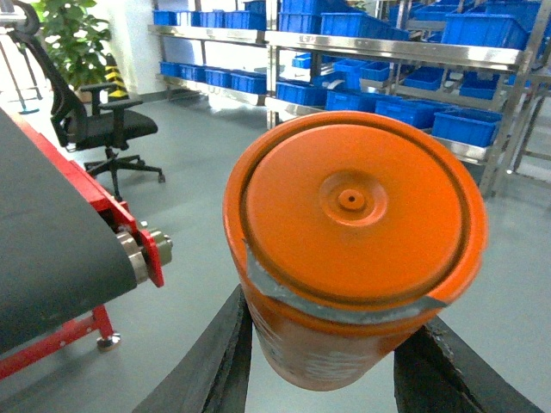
Q1. i need the depth for the point at <81, 180>
Answer in centimeters. Digits only.
A1. 66.3

Q2. Q: distance between the point at <14, 218> and the orange cap at <353, 242> in centimeters? Digits only.
A2. 63.6

Q3. Could you tell me how far apart the point at <250, 323> and the point at <402, 137> really are in centimeters? Digits only.
A3. 5.6

Q4. How far off is the orange cap at <353, 242> from whoever took this picture in centimeters? Digits only.
A4. 6.2

Q5. Compare the depth of the point at <250, 323> and the point at <321, 30>; which is closer to the camera?
A5. point at <250, 323>

